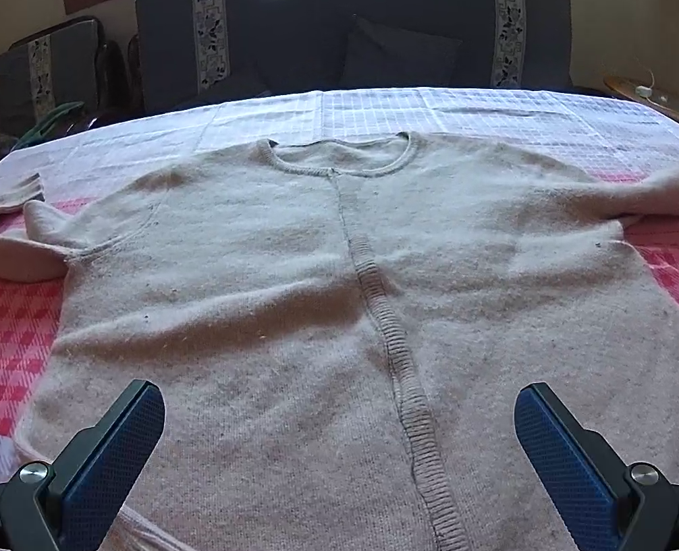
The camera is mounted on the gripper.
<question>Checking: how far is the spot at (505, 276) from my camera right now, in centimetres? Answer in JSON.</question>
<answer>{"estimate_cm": 26.6}</answer>
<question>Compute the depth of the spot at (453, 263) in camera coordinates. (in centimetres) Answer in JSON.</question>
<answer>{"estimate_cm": 27.7}</answer>
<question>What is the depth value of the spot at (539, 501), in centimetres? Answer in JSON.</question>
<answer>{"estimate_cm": 15.1}</answer>
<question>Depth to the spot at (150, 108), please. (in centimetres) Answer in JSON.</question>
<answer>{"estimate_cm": 127.4}</answer>
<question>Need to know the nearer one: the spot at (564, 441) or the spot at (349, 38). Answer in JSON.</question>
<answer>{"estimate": "spot at (564, 441)"}</answer>
